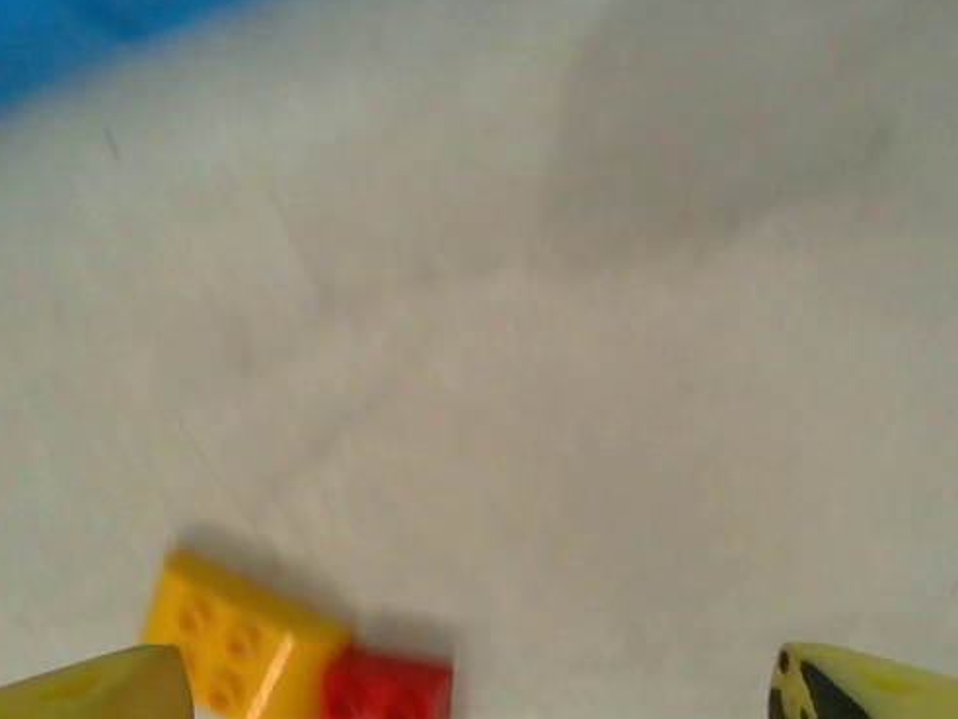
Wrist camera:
A person stands in front of the camera, facing it. Which of their hands, right or left, is farther from the yellow lego at [256, 647]?
1: right
2: left
-> 2
Sweeping your eyes across from the left edge, would the yellow lego at [256, 647] be seen before or after the midpoint?
1: after
2: before
-> 2
